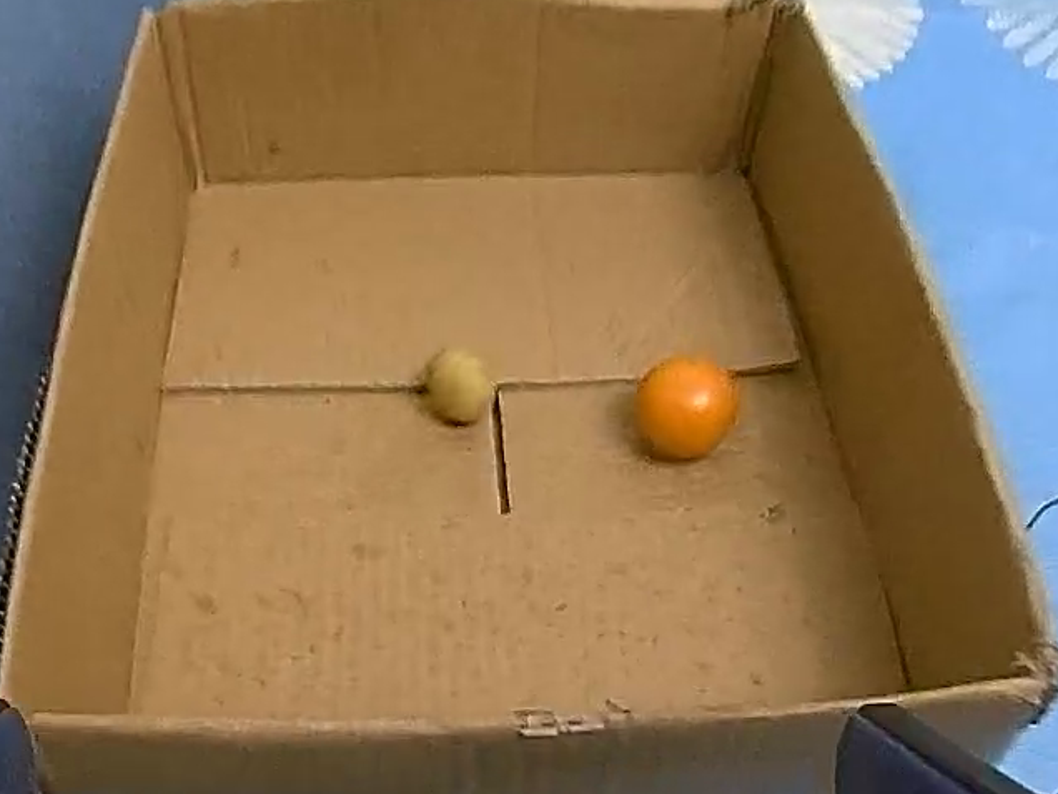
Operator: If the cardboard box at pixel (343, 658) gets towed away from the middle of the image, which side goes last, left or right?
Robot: right
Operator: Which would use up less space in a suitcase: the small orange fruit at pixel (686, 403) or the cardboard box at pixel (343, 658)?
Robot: the small orange fruit
